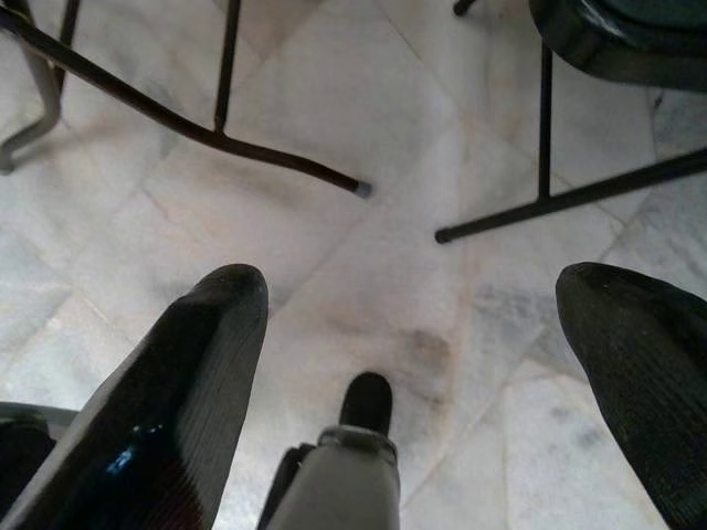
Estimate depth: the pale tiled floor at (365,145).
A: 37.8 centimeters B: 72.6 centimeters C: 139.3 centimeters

B

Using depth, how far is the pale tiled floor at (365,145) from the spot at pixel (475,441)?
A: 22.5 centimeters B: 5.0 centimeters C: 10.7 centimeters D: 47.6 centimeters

D

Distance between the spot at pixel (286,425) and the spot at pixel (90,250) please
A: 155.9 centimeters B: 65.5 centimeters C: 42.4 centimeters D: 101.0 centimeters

C

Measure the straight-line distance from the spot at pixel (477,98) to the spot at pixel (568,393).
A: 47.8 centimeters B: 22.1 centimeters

A

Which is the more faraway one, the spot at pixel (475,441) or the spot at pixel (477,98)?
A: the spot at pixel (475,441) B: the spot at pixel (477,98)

B

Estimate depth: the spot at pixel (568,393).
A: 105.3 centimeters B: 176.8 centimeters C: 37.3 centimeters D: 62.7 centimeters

D

